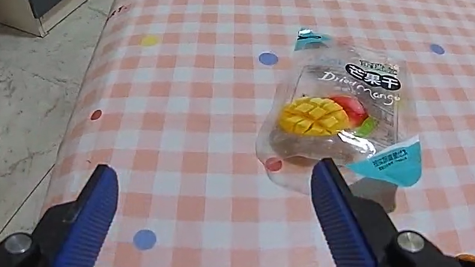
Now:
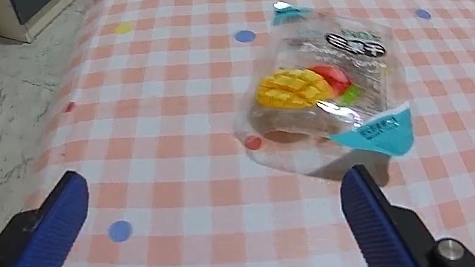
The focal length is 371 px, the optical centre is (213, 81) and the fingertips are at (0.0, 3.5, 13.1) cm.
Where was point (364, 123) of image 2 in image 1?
[377, 154]
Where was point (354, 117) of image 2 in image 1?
[369, 148]
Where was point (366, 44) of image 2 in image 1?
[382, 76]
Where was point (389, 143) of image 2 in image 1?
[398, 174]
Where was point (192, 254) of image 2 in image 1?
[211, 265]
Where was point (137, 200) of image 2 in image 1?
[161, 211]
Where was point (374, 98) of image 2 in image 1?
[387, 130]
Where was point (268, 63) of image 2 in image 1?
[289, 88]
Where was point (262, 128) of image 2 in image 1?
[282, 152]
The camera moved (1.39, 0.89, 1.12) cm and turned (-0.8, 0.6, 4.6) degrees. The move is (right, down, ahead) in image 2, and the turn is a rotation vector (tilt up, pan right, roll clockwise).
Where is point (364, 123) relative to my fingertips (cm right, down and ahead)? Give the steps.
Match in image 1: (377, 154)
Lens distortion: too large to triangulate
Estimated depth ≈ 17.9 cm
Right of the camera ≈ 7.8 cm
Down from the camera ≈ 2.2 cm
Offset = (right, down, depth) - fingertips = (7.8, 2.2, 17.9) - (0.0, 3.5, 13.1) = (7.8, -1.3, 4.8) cm
Between the fingers? no
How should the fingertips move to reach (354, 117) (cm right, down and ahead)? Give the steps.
Match in image 1: (369, 148)
Lens distortion: too large to triangulate
Estimated depth ≈ 18.0 cm
Right of the camera ≈ 7.2 cm
Down from the camera ≈ 1.9 cm
Offset = (right, down, depth) - fingertips = (7.2, 1.9, 18.0) - (0.0, 3.5, 13.1) = (7.2, -1.6, 4.9) cm
Between the fingers? no
